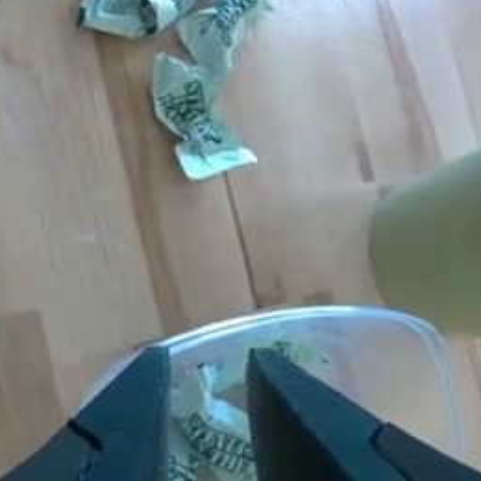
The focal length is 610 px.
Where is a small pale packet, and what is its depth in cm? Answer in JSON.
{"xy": [211, 152], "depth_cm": 23.4}
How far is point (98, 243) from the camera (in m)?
0.214
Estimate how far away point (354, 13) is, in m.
0.296
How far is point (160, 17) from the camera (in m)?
0.221
